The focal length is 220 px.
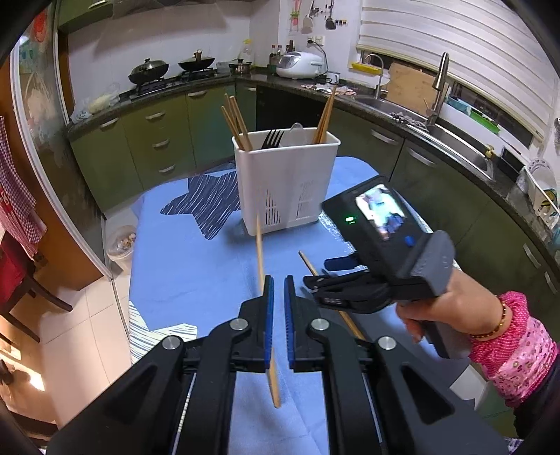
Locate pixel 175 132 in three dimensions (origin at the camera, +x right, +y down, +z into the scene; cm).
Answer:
(-73.9, -70.6, 131.8)

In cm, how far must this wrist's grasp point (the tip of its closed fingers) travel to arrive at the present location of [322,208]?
8.3

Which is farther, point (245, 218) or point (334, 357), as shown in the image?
point (245, 218)

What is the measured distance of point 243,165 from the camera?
0.257 metres

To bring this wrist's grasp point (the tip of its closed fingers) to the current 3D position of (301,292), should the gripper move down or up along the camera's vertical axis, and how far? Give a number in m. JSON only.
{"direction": "down", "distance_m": 0.053}

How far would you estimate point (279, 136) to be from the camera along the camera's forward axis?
0.299 m

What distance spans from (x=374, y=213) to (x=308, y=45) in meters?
1.825

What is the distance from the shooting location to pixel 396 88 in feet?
3.107

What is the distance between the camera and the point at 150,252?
324 millimetres

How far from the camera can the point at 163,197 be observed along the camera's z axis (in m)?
0.425

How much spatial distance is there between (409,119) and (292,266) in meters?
0.821

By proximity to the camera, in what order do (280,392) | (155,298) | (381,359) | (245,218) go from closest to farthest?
(381,359), (280,392), (155,298), (245,218)

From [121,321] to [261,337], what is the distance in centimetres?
120.9

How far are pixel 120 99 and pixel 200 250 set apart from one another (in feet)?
5.444

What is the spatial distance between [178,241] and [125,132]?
4.202ft

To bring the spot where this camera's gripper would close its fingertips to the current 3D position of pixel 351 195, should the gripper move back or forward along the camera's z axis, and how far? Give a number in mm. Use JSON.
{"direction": "forward", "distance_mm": 37}

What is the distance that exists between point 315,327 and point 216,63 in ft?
7.427

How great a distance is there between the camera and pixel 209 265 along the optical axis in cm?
31.6

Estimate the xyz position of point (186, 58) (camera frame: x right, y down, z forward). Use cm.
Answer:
(-81.2, -152.2, 133.1)

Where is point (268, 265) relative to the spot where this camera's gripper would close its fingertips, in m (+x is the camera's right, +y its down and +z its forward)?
(-0.014, 0.019, 0.193)

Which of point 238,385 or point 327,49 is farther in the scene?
point 327,49

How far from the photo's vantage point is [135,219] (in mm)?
1344

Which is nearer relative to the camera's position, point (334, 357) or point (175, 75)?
point (334, 357)

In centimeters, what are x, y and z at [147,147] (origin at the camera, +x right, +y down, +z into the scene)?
(-92.0, -58.4, 124.1)

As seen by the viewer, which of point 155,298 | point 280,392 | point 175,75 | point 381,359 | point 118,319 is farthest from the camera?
point 175,75

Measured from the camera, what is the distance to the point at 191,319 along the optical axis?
0.256 meters

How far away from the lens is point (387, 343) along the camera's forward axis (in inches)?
2.57
